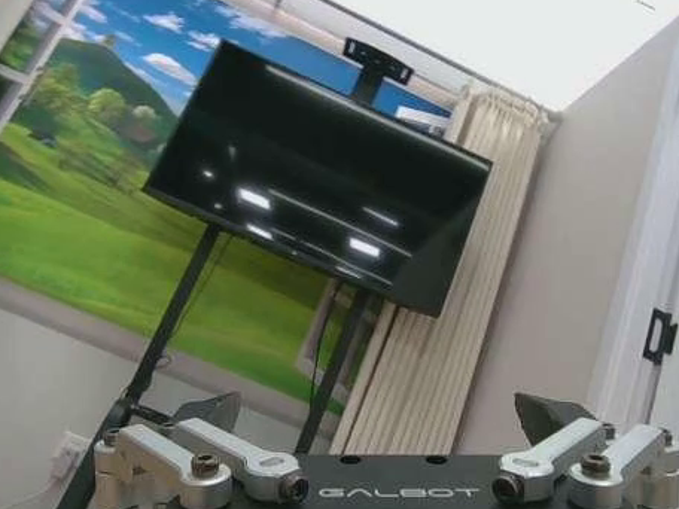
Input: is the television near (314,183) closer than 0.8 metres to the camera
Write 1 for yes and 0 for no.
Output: 0
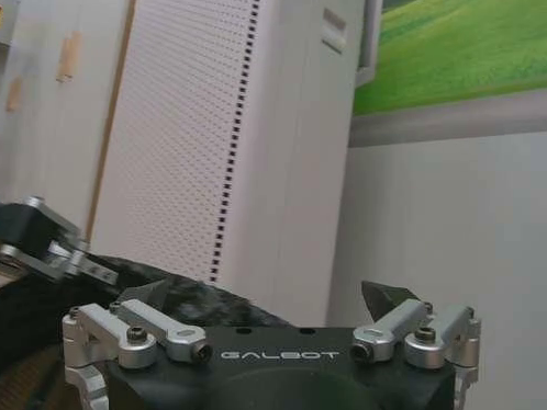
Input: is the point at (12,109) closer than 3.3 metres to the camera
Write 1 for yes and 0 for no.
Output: 1
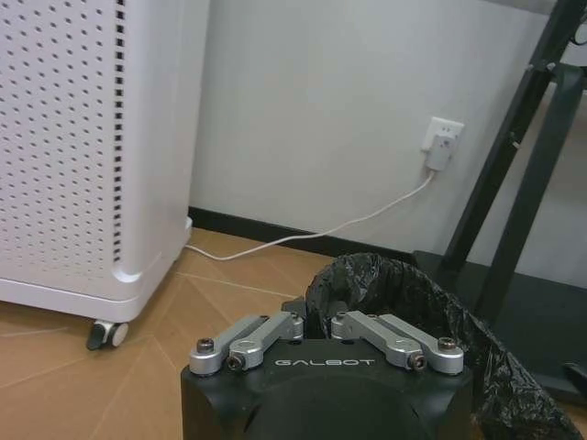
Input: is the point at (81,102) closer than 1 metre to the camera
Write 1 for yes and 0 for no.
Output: 1
